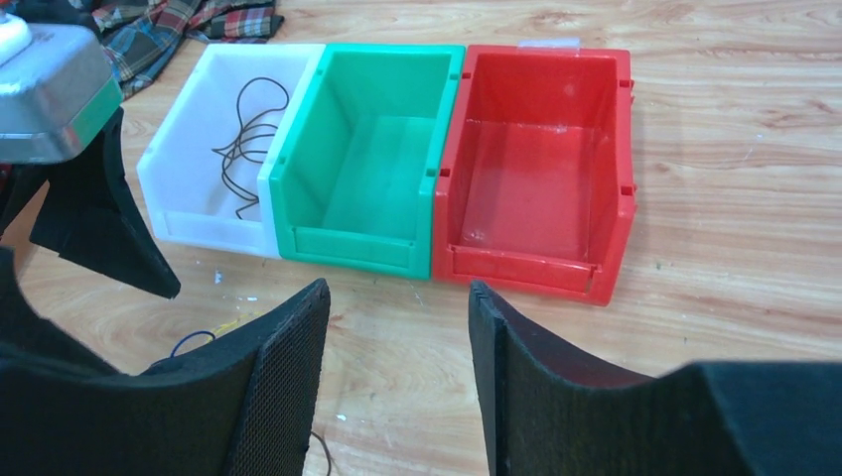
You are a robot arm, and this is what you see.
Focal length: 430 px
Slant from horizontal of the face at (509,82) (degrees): 88
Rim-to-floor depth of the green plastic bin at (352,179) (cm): 7.8
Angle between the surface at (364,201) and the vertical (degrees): 89
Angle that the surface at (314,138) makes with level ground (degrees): 90
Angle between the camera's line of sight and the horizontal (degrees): 62
